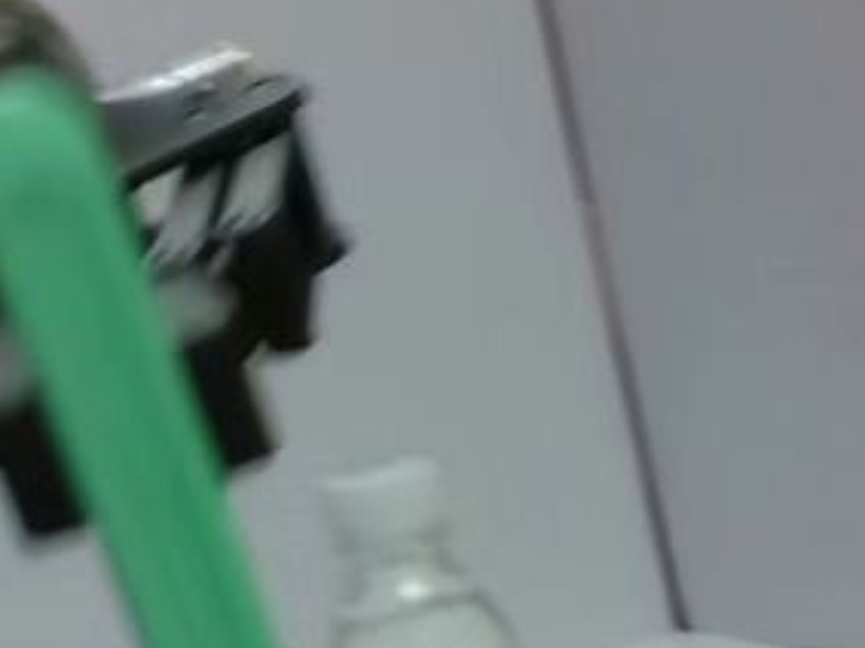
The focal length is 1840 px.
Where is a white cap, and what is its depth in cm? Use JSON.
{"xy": [380, 505], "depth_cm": 48.7}
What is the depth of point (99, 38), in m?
0.868
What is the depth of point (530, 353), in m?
0.945
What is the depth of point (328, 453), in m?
0.920
